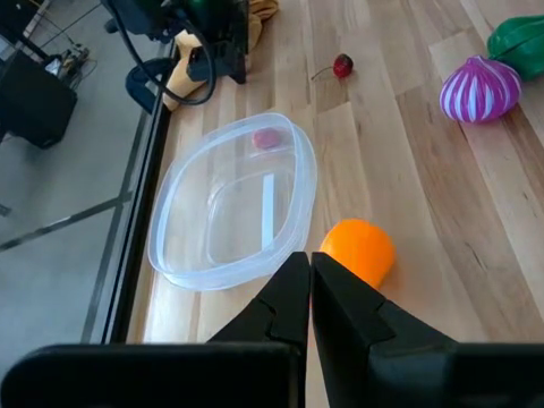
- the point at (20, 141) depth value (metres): 3.549
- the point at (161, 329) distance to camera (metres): 0.360
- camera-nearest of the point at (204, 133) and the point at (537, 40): point at (537, 40)
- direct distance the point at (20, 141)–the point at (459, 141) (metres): 4.174
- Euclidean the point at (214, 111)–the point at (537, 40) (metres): 0.357
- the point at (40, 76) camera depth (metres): 3.122
